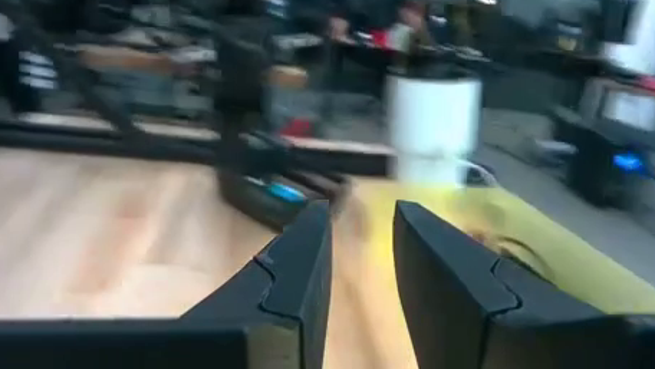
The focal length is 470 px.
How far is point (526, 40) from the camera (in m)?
4.454
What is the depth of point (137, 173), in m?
0.649
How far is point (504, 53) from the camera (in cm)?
448.6
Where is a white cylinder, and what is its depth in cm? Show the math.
Position in the image: (435, 105)
Endpoints: (434, 79), (434, 184)
Span in the image = 184 − 79 = 105 px
True span ≈ 12.8 cm
Depth = focal length × true span ÷ span in the image = 470 × 12.8 ÷ 105 = 57.3 cm
